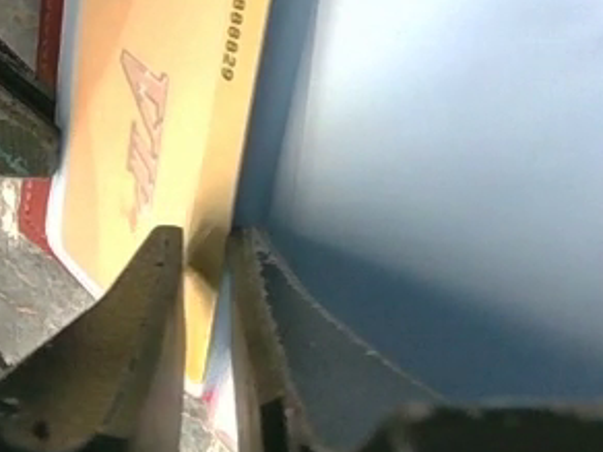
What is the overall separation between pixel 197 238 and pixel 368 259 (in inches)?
1.32

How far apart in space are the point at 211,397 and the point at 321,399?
0.318 feet

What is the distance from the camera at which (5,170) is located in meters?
0.183

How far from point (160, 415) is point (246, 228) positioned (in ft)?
0.151

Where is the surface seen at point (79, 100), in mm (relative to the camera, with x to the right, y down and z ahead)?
(-45, -25, 175)

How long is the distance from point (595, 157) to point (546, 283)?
0.017 metres

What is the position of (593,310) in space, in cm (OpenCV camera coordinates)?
(3.5, 1.0, 11.2)

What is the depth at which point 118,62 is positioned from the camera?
163 mm

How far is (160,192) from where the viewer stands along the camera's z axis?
0.160 m

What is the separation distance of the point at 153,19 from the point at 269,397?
92 mm

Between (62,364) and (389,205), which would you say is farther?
(389,205)

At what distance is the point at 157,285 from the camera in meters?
0.111

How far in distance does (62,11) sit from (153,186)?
1.75 inches

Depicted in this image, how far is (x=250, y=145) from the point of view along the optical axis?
0.479ft

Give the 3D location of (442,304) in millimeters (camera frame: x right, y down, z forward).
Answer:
(19, 10, 127)

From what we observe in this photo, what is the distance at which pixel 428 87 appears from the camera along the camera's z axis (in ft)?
0.400

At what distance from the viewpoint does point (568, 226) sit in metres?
0.112

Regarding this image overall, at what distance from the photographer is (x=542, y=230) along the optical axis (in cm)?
11.4

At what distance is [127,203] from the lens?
0.168m
